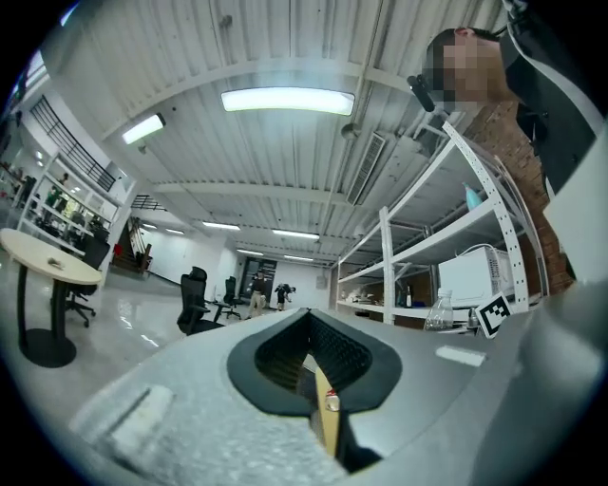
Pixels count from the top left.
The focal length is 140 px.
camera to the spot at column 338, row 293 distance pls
~288.3 centimetres

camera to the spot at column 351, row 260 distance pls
~282.4 centimetres

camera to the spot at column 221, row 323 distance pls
~287.7 centimetres

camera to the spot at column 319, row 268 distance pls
~555.3 centimetres

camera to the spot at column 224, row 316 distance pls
~341.5 centimetres

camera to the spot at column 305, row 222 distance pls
~375.3 centimetres

